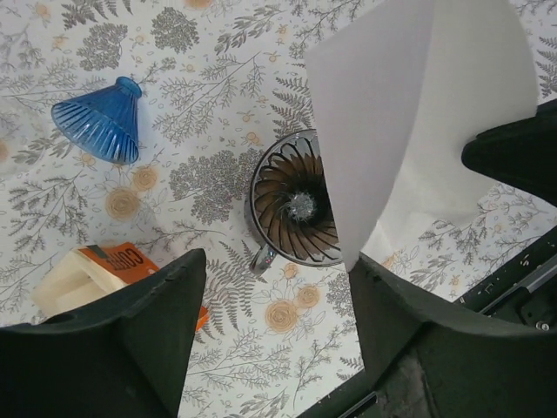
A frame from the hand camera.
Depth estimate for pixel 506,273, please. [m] 0.458 m
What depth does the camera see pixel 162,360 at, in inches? 3.7 in
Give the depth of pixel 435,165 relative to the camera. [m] 0.143 m
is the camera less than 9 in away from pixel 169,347 Yes
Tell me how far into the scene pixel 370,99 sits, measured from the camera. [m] 0.108 m
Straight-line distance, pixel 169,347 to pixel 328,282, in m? 0.347 m
